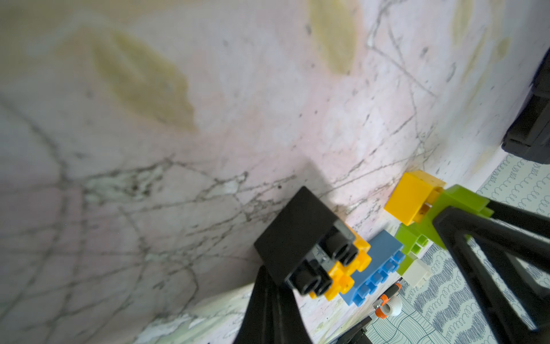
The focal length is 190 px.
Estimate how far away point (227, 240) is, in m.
0.07
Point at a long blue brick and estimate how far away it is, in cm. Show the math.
Location: (384, 252)
Endpoints: (348, 304), (394, 238)
Size in the image = sqrt((394 - 348)^2 + (304 - 238)^2) = 80 px
Actual size ≈ 6.9 cm
Depth = focal length * actual size / size in the image = 190 * 6.9 / 80 = 16.4 cm
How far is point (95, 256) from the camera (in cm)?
4.7
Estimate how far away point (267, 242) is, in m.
0.08
